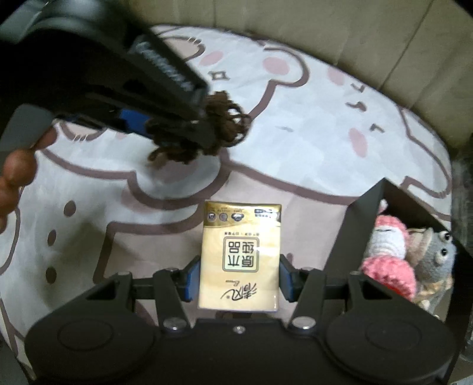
Which side of the pink knitted toy at (390, 237) is the gold sachet at (242, 234) on in the image, left or right?
Left

Does the gold sachet at (242, 234) measure less than 8 cm in width?
Yes

